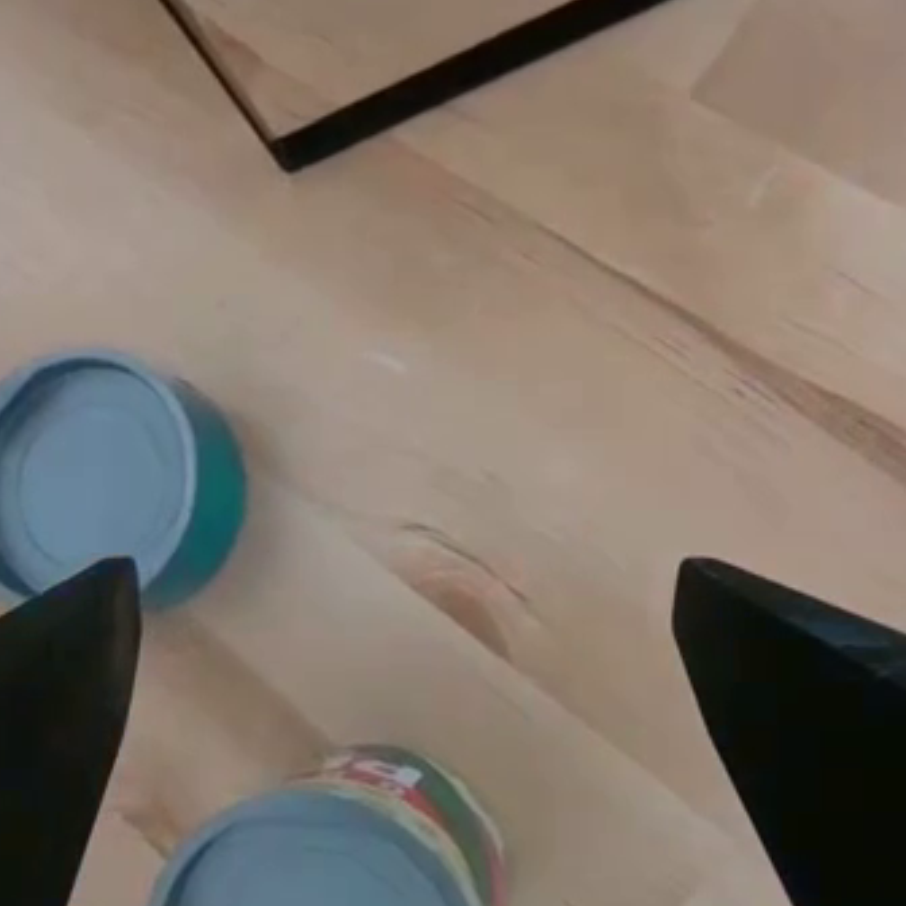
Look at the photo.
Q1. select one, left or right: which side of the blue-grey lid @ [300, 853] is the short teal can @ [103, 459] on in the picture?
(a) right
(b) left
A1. b

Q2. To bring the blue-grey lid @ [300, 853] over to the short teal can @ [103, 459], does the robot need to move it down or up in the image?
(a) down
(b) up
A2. b

